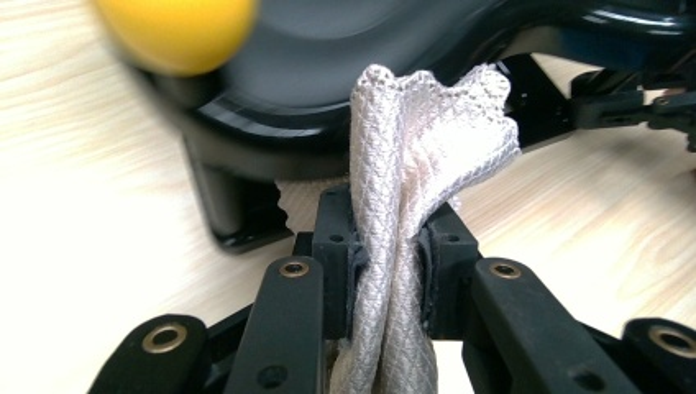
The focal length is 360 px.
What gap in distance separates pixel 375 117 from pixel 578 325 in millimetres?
57

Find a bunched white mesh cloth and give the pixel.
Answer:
(414, 164)

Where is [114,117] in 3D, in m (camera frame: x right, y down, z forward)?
(-0.136, -0.047, 0.206)

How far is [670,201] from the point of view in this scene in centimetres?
26.0

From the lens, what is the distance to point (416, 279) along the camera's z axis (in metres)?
0.085

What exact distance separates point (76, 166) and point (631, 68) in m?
0.275

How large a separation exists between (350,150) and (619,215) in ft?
0.807

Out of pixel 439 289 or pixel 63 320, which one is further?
pixel 63 320

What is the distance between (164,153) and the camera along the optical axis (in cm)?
20.2

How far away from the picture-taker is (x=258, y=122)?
0.332ft

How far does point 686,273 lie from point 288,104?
0.932 ft

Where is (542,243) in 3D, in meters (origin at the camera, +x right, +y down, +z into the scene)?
(0.122, 0.029, 0.223)

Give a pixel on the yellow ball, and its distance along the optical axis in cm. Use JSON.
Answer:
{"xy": [176, 28], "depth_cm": 7.3}

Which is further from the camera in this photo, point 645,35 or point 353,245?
point 645,35

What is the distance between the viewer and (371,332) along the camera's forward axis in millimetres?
81

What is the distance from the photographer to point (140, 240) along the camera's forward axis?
0.179 m

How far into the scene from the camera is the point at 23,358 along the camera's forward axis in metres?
0.149

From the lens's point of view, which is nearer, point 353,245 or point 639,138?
point 353,245

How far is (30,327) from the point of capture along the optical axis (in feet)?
0.505
